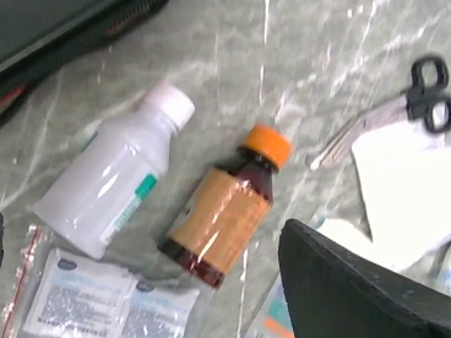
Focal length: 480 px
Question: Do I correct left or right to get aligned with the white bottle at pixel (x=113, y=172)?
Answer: left

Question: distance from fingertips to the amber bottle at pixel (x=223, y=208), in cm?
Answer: 13.2

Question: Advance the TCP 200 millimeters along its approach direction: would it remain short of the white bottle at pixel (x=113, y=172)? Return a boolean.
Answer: False

